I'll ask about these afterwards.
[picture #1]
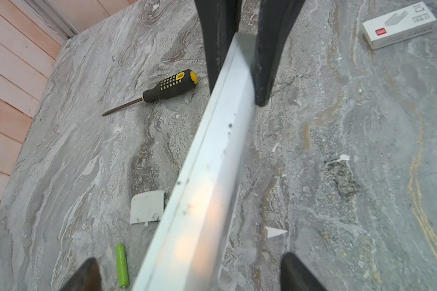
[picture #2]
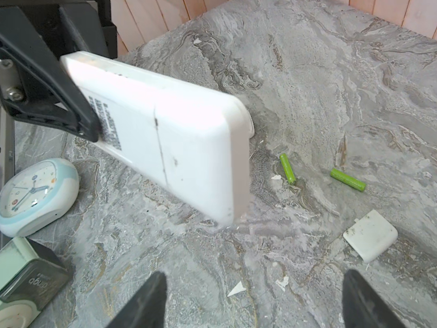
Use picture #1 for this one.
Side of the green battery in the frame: left.
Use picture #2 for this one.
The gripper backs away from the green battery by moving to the left.
